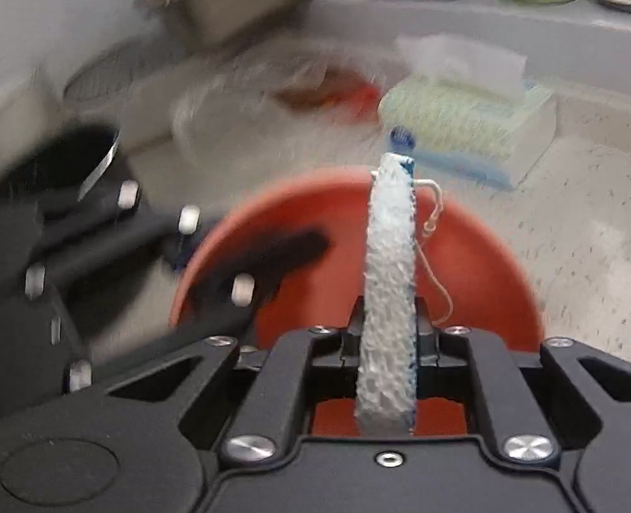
the sponge @ (389, 281) depth (from camera) (centimetres) = 10
the orange bowl @ (471, 268) depth (from camera) (centimetres) = 18
point (359, 368) depth (from camera) (centimetres) = 10
point (385, 99) depth (from camera) (centimetres) = 39
point (70, 42) depth (from camera) (centimetres) = 66
